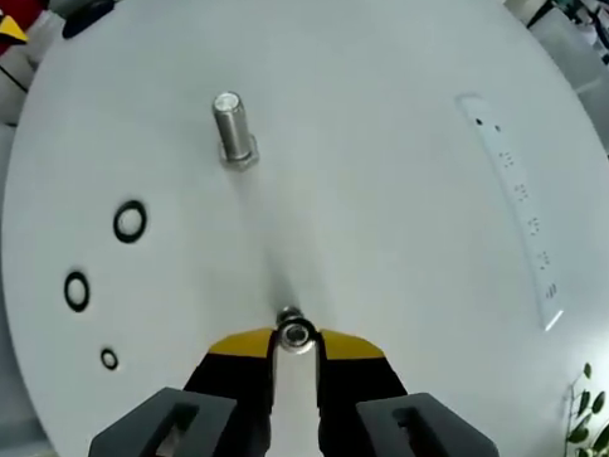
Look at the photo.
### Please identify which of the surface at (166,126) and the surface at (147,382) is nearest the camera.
surface at (147,382)

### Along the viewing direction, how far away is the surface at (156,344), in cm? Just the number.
16.1

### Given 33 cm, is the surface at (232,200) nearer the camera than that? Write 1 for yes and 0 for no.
1

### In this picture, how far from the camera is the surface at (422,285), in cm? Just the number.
19.3

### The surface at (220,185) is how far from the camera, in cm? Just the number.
19.4

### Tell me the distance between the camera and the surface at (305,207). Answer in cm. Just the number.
19.7

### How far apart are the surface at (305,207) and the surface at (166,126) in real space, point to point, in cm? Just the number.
14.2

